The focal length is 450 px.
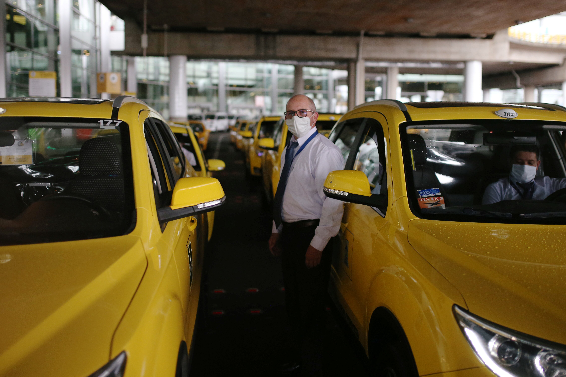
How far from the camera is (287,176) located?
10.8 feet

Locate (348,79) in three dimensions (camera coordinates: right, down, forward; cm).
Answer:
(459, -764, 3177)

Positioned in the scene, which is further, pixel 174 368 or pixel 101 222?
pixel 101 222

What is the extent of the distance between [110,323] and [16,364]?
31 centimetres

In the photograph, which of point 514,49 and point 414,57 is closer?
point 414,57

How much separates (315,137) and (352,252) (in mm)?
846

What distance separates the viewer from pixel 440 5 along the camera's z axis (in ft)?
69.5

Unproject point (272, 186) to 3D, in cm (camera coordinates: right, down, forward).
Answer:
(-17, -3, 728)

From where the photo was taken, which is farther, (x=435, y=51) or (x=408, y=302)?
(x=435, y=51)

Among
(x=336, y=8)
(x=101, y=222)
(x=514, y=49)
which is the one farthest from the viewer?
(x=514, y=49)

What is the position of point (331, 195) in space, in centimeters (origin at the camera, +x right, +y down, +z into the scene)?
(29, 4, 277)

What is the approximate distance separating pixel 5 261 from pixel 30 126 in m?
1.07

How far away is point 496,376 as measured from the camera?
157cm

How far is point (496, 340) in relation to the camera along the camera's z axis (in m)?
1.63

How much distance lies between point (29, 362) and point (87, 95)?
1024 inches

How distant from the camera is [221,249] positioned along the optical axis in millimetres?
6480

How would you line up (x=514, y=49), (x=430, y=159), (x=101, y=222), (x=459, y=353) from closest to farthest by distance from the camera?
(x=459, y=353)
(x=101, y=222)
(x=430, y=159)
(x=514, y=49)

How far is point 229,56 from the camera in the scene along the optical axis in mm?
28422

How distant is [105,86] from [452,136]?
13.7 meters

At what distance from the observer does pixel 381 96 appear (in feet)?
168

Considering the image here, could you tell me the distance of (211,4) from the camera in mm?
21062

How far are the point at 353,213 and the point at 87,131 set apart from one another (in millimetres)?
1878

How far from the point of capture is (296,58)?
28922 mm
